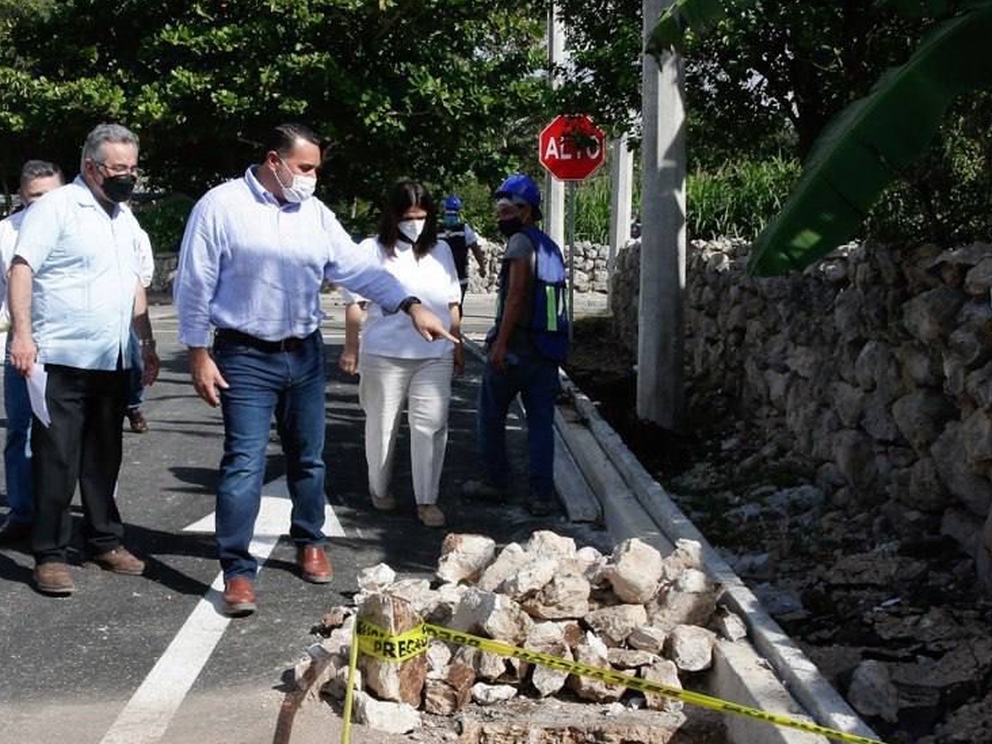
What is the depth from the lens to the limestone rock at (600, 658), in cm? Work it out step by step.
Edge pixels: (586, 630), (611, 702)
True span across the line of sight ≈ 28.3 cm
Span in pixels = √((611 - 586)² + (702 - 630)²) = 76 px
Focal length ≈ 1570 px
Depth = focal length · true span / span in pixels = 1570 · 28.3 / 76 = 584.6 cm
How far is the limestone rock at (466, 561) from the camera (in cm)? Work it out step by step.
Edge pixels: (438, 559), (494, 558)
True span across the line of sight ≈ 24.5 cm
Span in pixels = √((494 - 438)² + (559 - 558)²) = 56 px
Depth = focal length · true span / span in pixels = 1570 · 24.5 / 56 = 686.9 cm
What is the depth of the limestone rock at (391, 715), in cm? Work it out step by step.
Edge pixels: (355, 705), (420, 726)
True span across the line of sight ≈ 23.7 cm
Span in pixels = √((420 - 355)² + (726 - 705)²) = 68 px
Depth = focal length · true span / span in pixels = 1570 · 23.7 / 68 = 547.2 cm
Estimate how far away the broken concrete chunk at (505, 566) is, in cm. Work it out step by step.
Edge pixels: (526, 544), (486, 591)
True span across the line of sight ≈ 25.6 cm
Span in pixels = √((526 - 486)² + (591 - 544)²) = 62 px
Depth = focal length · true span / span in pixels = 1570 · 25.6 / 62 = 648.3 cm
